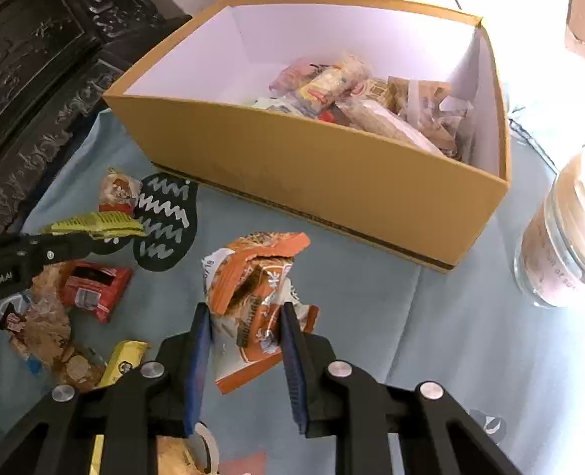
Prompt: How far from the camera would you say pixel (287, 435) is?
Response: 182 mm

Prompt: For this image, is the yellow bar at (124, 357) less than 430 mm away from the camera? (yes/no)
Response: Yes

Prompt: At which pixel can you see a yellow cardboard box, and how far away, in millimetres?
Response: (301, 168), 198 mm

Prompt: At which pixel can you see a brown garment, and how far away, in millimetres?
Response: Brown garment not visible

